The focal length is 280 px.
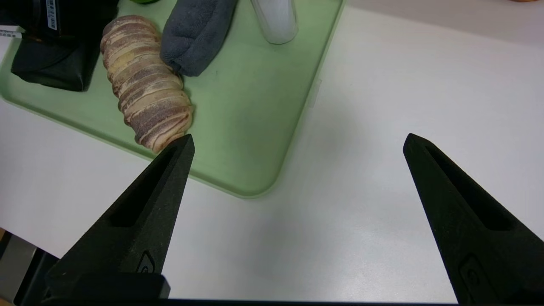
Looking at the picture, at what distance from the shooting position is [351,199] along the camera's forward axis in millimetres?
264

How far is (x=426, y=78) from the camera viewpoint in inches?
10.53

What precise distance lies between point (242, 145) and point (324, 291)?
0.16 metres

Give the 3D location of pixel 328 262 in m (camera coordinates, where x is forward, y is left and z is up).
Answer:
(0.260, -0.052, -0.101)

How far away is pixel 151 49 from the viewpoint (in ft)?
0.92

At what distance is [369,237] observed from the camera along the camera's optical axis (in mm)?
256

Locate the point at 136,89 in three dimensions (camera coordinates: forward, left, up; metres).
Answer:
(0.266, 0.134, 0.064)

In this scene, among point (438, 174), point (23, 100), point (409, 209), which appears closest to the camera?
point (438, 174)

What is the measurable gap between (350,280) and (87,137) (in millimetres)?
328

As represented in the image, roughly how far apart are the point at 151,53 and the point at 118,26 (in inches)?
1.90

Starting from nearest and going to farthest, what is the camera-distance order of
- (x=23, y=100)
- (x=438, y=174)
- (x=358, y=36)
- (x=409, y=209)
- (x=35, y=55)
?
(x=438, y=174), (x=409, y=209), (x=358, y=36), (x=35, y=55), (x=23, y=100)

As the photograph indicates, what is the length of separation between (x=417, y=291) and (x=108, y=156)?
1.138 ft

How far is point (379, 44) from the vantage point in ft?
0.92

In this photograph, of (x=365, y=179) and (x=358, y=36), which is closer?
(x=365, y=179)

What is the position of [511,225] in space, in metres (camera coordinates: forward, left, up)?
(0.073, -0.064, -0.019)

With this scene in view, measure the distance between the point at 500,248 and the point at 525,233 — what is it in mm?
11

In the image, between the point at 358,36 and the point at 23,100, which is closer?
the point at 358,36

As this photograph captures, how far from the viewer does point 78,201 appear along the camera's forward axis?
1.027 ft

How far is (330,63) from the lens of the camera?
0.28 meters

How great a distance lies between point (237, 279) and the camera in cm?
27.2

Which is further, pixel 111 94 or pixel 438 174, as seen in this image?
pixel 111 94

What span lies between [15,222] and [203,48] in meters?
0.31

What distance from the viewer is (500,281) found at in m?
0.06
